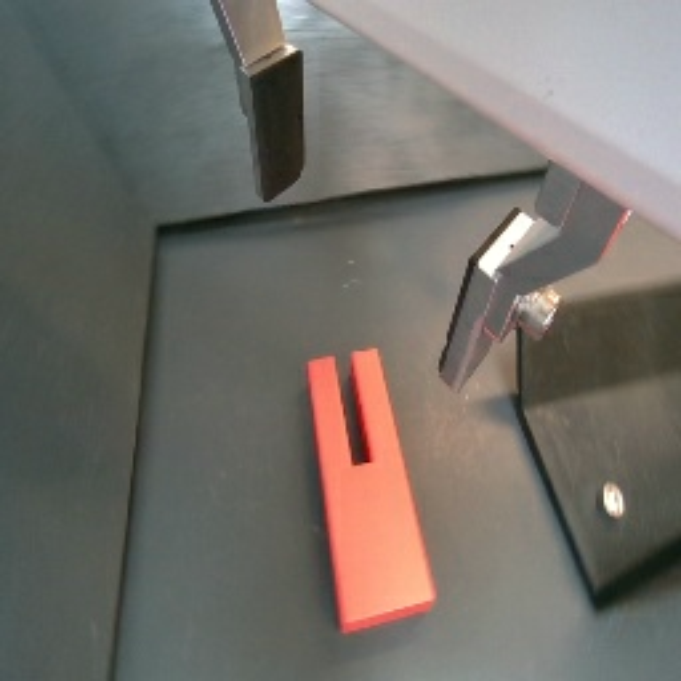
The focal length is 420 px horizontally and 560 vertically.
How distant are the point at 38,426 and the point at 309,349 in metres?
0.14

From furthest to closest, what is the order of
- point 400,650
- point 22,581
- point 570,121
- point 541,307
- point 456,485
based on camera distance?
point 456,485
point 400,650
point 22,581
point 541,307
point 570,121

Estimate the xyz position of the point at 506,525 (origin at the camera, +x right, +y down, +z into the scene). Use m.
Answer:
(0.085, 0.067, 0.201)

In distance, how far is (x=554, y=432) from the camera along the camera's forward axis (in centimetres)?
21.7

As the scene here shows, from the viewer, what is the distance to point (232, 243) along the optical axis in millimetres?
292

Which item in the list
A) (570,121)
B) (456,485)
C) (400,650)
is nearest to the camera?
(570,121)

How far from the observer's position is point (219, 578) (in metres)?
0.19

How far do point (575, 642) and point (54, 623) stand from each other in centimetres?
21.2

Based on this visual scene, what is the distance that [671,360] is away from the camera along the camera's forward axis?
0.761 ft

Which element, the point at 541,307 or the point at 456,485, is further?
the point at 456,485

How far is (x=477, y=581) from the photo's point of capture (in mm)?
189

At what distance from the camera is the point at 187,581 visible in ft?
0.62

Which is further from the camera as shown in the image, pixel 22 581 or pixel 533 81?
pixel 22 581

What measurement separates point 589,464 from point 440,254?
134 millimetres

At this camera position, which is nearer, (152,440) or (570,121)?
(570,121)

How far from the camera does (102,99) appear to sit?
274 millimetres

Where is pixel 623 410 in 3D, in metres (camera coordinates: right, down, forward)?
(0.157, 0.028, 0.223)

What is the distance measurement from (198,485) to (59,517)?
60 mm

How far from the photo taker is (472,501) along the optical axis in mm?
207

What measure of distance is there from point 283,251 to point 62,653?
201mm

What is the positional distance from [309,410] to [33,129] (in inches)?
7.78

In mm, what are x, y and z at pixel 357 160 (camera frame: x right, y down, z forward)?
(18, -99, 300)

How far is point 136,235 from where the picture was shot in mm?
268
